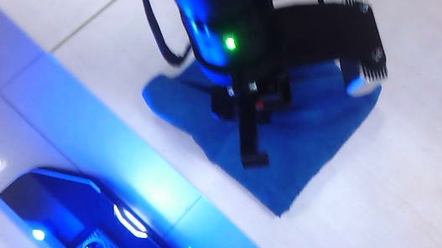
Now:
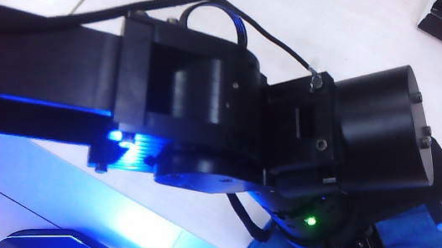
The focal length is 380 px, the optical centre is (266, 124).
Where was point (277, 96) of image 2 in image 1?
moved
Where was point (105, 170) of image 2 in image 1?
moved
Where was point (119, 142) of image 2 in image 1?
moved
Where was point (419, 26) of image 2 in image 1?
out of view
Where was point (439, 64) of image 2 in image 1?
out of view
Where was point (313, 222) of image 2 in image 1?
moved
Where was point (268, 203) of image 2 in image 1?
moved
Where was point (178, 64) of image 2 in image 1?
moved
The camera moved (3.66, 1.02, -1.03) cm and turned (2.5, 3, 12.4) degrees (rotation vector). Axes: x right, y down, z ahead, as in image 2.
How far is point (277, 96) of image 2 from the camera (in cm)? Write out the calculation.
Same point in image 1: it moved, so can't triangulate
Estimated depth ≈ 18.9 cm
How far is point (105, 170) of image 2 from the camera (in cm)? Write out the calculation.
Same point in image 1: it moved, so can't triangulate
Estimated depth ≈ 16.7 cm
